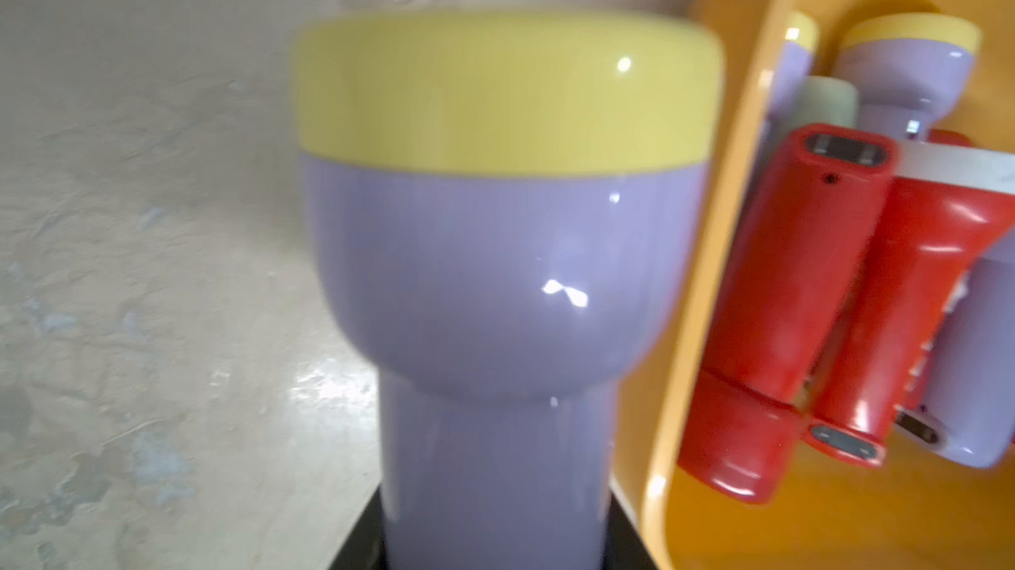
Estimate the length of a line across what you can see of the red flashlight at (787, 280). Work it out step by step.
Actual span ≈ 12.3 cm
Endpoints: (713, 487), (843, 128)
Apparent span = √((843 - 713)² + (487 - 128)²) = 382 px
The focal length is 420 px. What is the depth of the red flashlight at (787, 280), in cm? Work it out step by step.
Depth = focal length × actual span / apparent span = 420 × 12.3 / 382 = 13.5 cm
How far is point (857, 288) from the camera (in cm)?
16.2
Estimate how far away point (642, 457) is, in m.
0.14
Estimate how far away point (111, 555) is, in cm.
16.3
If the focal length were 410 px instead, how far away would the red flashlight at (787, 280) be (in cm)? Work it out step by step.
Depth = focal length × actual span / apparent span = 410 × 12.3 / 382 = 13.2 cm
